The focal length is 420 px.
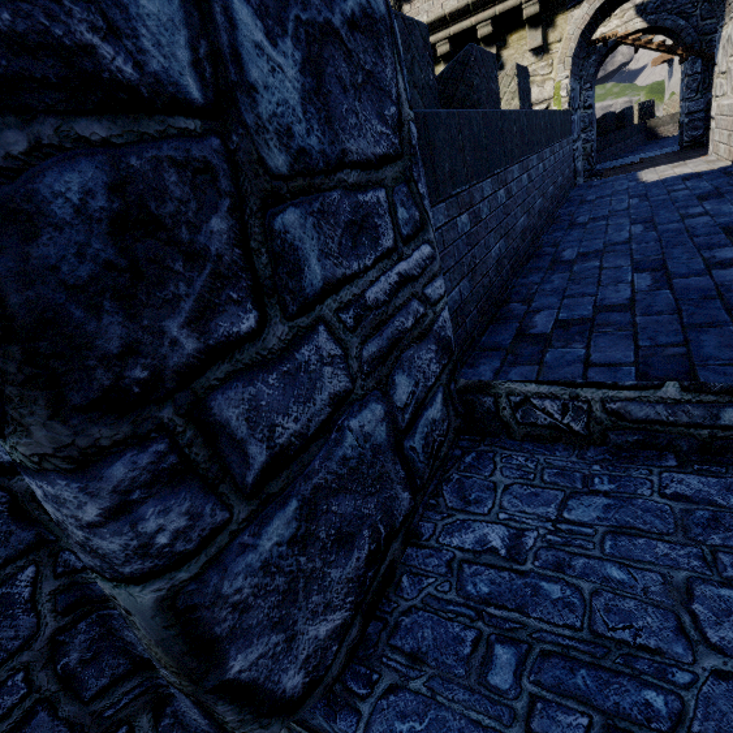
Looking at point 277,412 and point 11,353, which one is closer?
point 11,353

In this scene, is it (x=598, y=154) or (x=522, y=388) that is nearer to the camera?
(x=522, y=388)

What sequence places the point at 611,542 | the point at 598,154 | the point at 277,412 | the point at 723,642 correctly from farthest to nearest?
the point at 598,154, the point at 611,542, the point at 723,642, the point at 277,412

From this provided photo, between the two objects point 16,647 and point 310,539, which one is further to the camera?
point 16,647

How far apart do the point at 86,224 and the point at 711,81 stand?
20196 mm

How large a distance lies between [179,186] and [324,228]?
651 millimetres

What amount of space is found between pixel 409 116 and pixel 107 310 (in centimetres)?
206

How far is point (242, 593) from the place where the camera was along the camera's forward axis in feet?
4.26

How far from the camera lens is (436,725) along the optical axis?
5.12ft

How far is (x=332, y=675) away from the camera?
5.59 ft

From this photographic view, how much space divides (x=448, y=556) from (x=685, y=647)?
0.98 meters

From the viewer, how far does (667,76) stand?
5113 centimetres

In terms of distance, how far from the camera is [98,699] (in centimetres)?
240

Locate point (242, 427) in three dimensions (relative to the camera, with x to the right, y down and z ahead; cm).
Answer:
(-39, 19, 130)

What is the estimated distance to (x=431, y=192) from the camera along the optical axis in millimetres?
2691

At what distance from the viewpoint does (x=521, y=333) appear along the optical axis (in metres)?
3.40

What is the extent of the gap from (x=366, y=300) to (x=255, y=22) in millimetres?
1065

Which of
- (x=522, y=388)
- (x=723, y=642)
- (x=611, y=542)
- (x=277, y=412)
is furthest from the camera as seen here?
(x=522, y=388)

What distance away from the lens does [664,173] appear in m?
8.67

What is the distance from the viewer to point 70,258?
0.89 meters

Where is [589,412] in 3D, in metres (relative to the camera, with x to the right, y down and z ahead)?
(1.35, 0.28, 2.56)

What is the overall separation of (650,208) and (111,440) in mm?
7429

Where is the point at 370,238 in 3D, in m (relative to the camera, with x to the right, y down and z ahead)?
(0.02, -0.60, 1.97)
